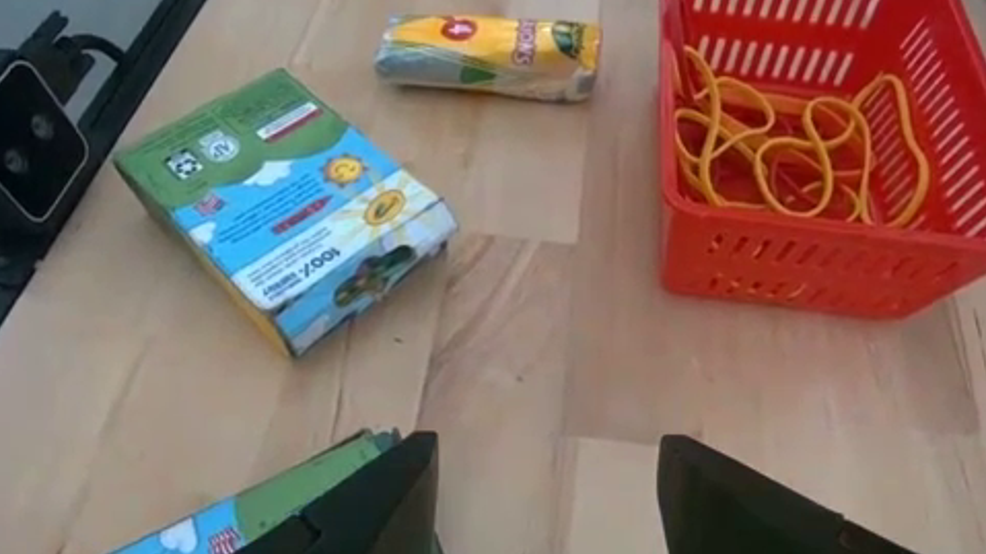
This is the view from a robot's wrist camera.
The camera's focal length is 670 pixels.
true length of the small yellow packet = 9.2 cm.
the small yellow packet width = 3.0 cm.
